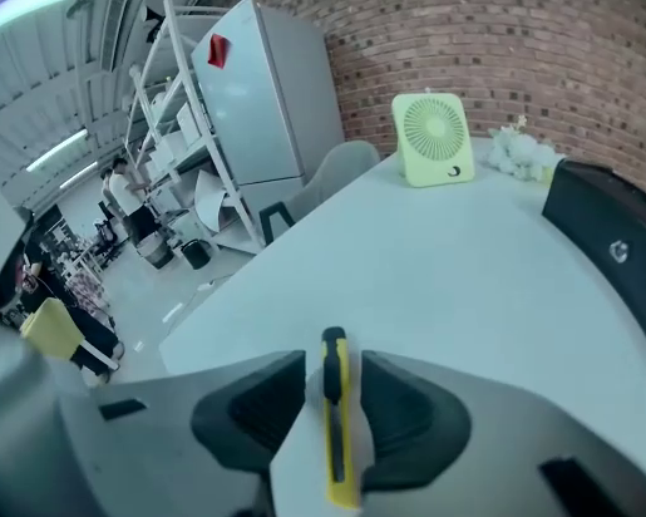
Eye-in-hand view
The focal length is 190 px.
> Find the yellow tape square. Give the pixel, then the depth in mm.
not visible
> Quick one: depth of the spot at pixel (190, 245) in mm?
around 1783 mm
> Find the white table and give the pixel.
(472, 272)
